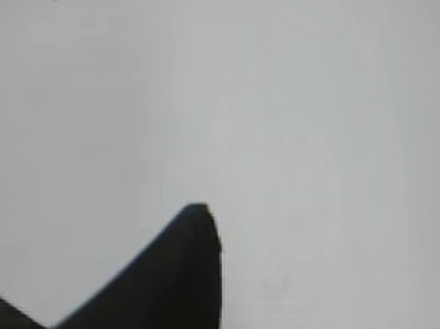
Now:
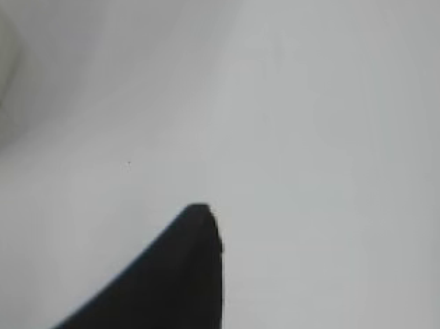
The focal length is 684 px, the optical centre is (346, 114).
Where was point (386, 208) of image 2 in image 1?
[367, 61]
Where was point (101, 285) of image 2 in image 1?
[38, 155]
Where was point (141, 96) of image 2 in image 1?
out of view
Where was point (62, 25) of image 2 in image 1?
out of view
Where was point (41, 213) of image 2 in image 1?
out of view
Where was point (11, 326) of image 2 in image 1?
out of view
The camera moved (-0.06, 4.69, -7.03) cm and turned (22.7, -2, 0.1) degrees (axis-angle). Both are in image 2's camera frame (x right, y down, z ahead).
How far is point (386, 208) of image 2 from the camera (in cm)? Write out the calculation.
Same point in image 1: (367, 61)
Lens distortion: small
Corrected for the turn = (367, 61) rotated by (-22.7, 2, -0.1) degrees = (393, 340)
Shift in y = 340 - 208 = 132 px
Pixels from centre = 340 - 114 = 226 px
Depth = (focal length * move down - pixels from centre * move ahead) / shift = (684 * 4.69 - 226 * (-7.03)) / 132 = (3207.96 - (-1588.78)) / 132 = 4796.74 / 132 = 36.3 cm
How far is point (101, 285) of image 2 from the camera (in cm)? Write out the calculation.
Same point in image 1: (38, 155)
Lens distortion: small
Corrected for the turn = (38, 155) rotated by (-22.7, 2, -0.1) degrees = (35, 447)
Shift in y = 447 - 285 = 162 px
Pixels from centre = 447 - 114 = 333 px
Depth = (focal length * move down - pixels from centre * move ahead) / shift = (684 * 4.69 - 333 * (-7.03)) / 162 = (3207.96 - (-2340.99)) / 162 = 5548.95 / 162 = 34.3 cm
